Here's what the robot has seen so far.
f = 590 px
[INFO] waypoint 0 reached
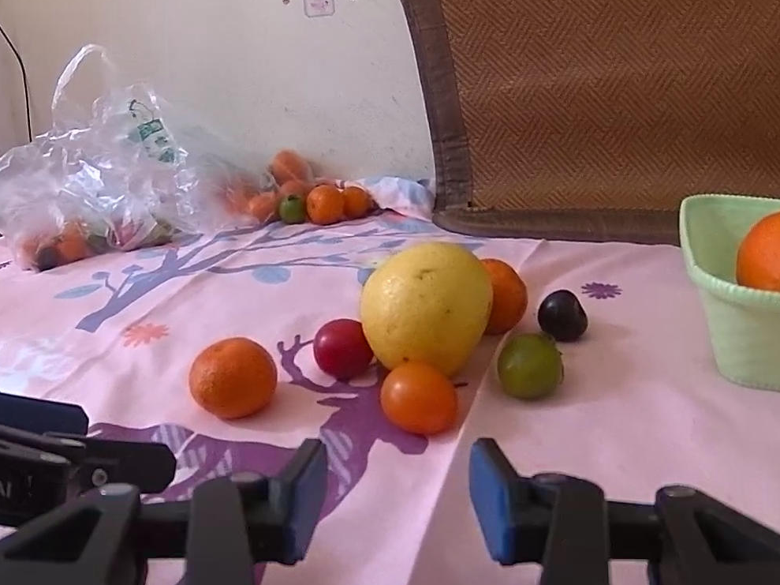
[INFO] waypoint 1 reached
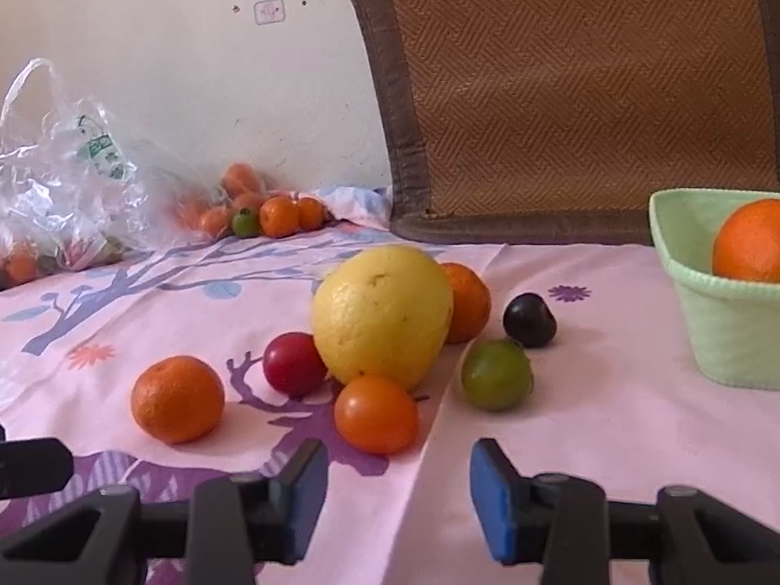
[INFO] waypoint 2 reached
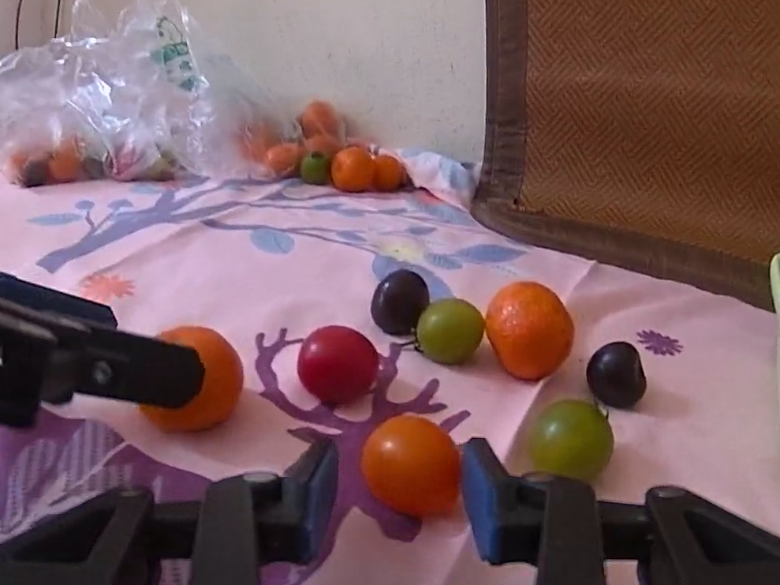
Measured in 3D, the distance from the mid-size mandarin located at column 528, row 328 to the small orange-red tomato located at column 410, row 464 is 8.8cm.
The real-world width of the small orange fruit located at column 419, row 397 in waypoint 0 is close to 3.3cm.
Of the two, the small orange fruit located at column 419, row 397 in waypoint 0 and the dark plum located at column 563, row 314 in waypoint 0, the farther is the dark plum.
